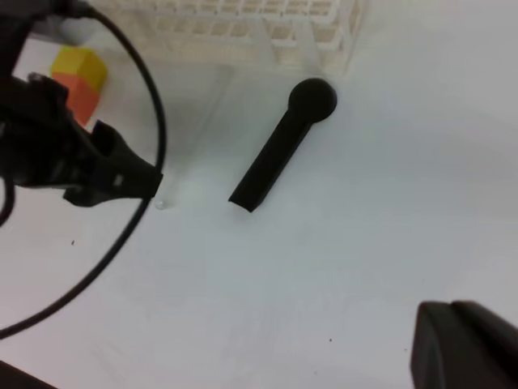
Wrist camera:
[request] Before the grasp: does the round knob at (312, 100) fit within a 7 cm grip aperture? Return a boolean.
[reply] true
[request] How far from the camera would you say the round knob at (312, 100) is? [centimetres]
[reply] Depth: 43.7 cm.
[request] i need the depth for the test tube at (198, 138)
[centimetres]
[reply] The camera is 46.4 cm from the test tube at (198, 138).
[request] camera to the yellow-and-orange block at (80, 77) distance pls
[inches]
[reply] Estimated at 18.2 in.
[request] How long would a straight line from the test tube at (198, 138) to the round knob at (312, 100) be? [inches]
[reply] Just about 4.4 in.
